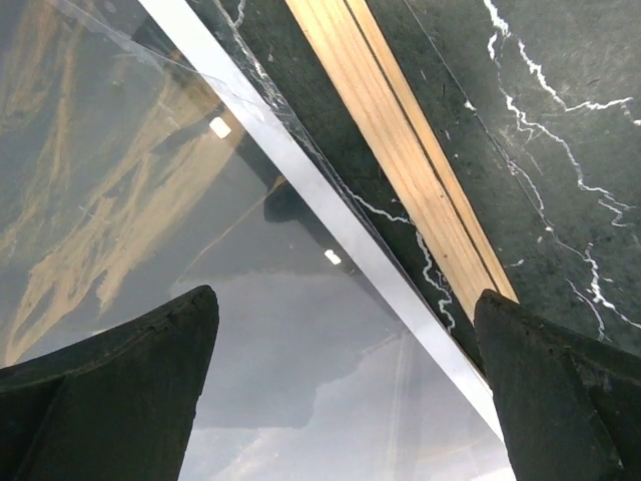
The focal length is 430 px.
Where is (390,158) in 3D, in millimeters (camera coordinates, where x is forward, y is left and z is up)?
(157, -26, 30)

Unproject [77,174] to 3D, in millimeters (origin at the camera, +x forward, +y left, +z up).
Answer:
(184, 99, 27)

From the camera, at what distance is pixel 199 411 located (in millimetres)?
239

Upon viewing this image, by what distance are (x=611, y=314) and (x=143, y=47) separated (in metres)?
0.213

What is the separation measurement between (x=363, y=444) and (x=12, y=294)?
0.193m

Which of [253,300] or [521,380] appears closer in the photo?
[521,380]

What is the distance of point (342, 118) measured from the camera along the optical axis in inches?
6.21

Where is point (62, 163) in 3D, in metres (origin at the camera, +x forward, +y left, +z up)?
(0.182, 0.104, 0.031)

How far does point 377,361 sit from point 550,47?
5.76 inches

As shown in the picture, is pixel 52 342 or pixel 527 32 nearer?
pixel 527 32

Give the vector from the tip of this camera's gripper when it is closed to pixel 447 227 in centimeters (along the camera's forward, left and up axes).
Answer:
(1.7, -4.1, 2.4)

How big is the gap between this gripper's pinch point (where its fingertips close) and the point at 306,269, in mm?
41

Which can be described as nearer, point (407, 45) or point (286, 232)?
point (407, 45)

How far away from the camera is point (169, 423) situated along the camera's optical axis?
113mm

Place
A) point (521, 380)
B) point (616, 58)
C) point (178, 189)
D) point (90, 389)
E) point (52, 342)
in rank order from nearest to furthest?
point (90, 389), point (521, 380), point (616, 58), point (178, 189), point (52, 342)

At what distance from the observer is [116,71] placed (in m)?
0.162

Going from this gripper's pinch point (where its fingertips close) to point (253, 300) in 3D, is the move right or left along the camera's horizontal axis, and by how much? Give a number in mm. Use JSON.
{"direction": "left", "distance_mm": 38}

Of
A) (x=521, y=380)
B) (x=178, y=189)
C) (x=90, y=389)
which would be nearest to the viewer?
(x=90, y=389)

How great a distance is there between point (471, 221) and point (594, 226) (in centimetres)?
4.9

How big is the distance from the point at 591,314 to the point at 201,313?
15.9 centimetres

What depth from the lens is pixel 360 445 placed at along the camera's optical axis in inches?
9.12

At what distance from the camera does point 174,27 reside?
0.151 meters

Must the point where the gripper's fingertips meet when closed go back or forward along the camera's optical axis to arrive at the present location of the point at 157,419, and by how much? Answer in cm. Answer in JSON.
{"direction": "back", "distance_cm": 4.3}

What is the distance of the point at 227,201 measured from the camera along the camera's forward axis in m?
0.178

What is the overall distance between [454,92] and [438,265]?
2.64 inches

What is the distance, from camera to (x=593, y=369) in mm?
75

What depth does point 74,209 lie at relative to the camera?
0.629ft
